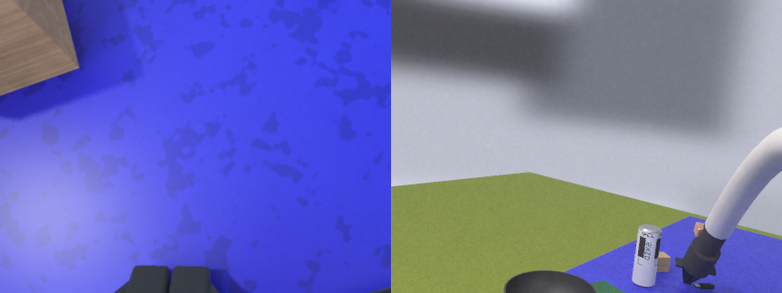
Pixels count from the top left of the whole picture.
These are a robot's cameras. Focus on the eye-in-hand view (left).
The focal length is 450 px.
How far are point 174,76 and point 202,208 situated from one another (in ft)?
0.13

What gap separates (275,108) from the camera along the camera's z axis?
4.82 inches

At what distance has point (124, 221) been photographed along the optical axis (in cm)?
12.1

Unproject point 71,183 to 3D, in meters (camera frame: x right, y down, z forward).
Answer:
(-0.034, 0.010, 0.127)

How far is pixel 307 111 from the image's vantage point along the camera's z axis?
0.396 feet

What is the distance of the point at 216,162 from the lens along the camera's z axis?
12.1 centimetres

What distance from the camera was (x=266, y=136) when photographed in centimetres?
12.1

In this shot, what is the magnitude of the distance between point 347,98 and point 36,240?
0.302 ft

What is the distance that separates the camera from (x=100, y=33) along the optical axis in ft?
0.45

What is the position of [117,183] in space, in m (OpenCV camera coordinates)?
(-0.021, 0.010, 0.124)

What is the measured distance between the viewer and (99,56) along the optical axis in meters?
0.14

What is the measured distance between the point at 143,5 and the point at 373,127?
0.248 feet

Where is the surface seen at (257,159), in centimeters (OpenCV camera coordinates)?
(1.7, 0.4, 12.0)

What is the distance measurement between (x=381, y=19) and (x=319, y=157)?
43mm

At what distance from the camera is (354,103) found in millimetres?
119

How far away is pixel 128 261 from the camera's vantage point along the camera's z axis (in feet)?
0.39
